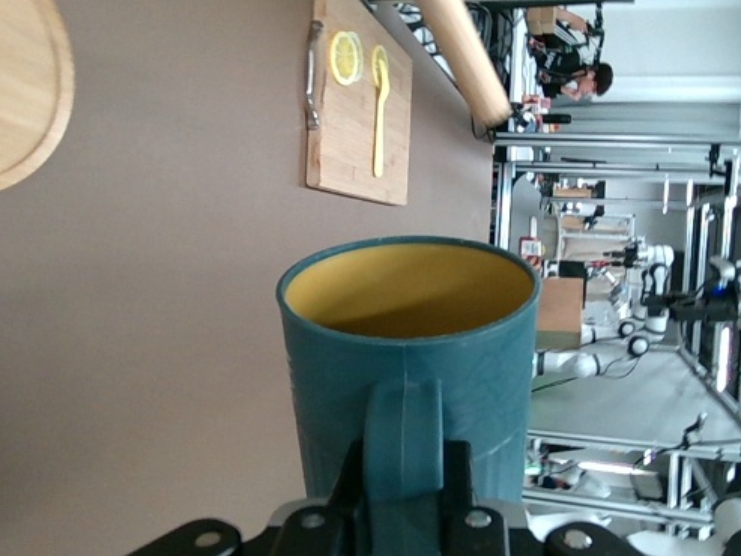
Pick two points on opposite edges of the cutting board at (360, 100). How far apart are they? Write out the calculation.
Physical span: about 23.8 cm
Opposite edges: (356, 196), (364, 7)
Apparent span = sqrt((364 - 356)^2 + (196 - 7)^2) = 189 px
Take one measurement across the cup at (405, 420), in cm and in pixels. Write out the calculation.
Physical span: about 7.1 cm
Opposite edges: (299, 436), (528, 402)
Apparent span = sqrt((528 - 299)^2 + (436 - 402)^2) = 232 px
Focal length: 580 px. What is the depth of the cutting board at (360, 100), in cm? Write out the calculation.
Distance = focal length * physical span / apparent span = 580 * 23.8 / 189 = 73.0 cm
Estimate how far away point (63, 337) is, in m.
0.343
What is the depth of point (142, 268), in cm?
40.4
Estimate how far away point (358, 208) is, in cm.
79.5
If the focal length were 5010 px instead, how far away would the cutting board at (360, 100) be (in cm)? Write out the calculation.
Distance = focal length * physical span / apparent span = 5010 * 23.8 / 189 = 630.9 cm
